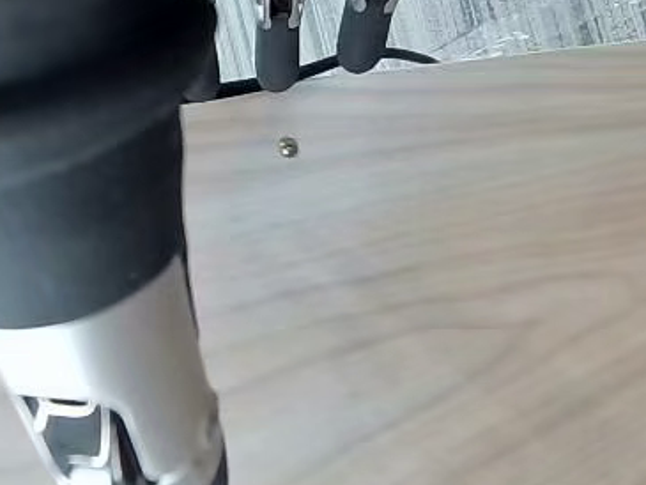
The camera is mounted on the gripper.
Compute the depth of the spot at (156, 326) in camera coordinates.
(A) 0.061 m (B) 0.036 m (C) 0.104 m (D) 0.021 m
(A)
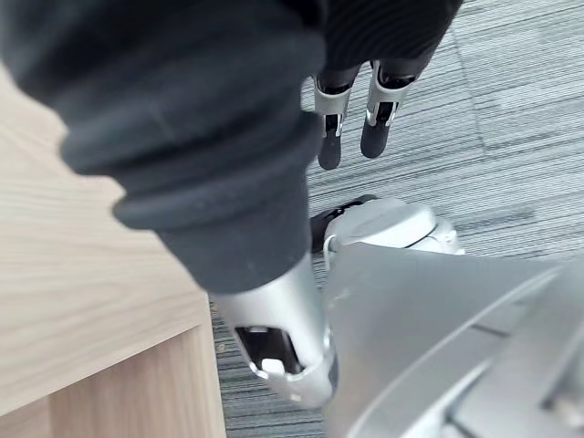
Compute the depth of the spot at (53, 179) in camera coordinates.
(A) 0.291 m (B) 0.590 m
(A)
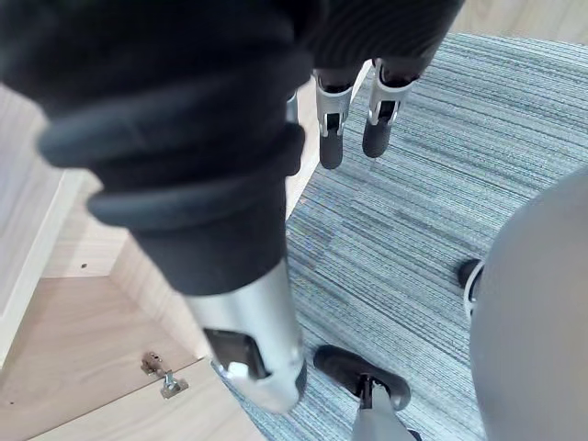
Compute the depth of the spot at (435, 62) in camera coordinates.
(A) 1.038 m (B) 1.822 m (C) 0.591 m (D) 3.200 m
(C)
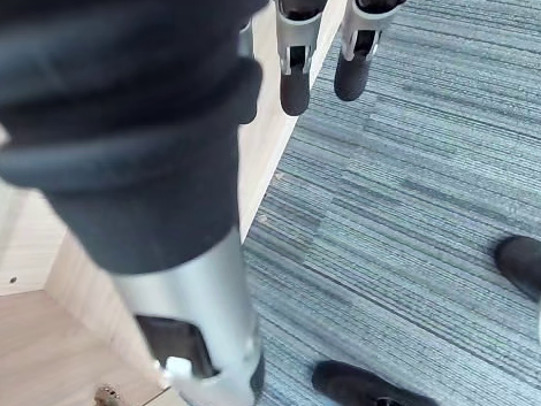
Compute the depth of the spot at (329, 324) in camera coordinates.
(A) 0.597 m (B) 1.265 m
(A)
